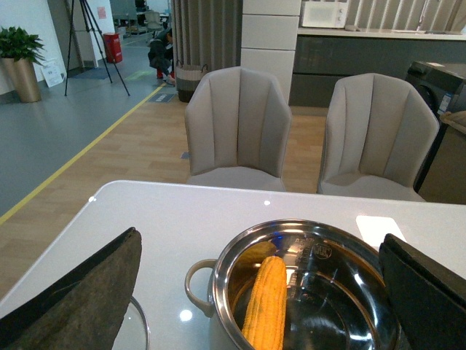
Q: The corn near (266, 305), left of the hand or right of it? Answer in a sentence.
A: Relative to the end effector, the corn near (266, 305) falls on the right.
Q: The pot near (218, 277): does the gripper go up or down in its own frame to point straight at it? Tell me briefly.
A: The gripper should go down.
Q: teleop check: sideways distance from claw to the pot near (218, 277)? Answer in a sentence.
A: The left/right gap between the gripper fingers and the pot near (218, 277) measures 0.026 m to the left.
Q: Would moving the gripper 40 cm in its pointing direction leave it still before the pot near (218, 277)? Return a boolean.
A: False
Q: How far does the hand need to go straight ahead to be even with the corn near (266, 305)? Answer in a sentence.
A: Looking down the gripper's axis, the fingertips are behind the corn near (266, 305) by 0.152 m.
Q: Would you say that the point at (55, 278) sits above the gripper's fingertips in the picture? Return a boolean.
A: False.
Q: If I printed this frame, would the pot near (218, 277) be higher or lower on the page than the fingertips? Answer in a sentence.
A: The pot near (218, 277) is lower in the frame.
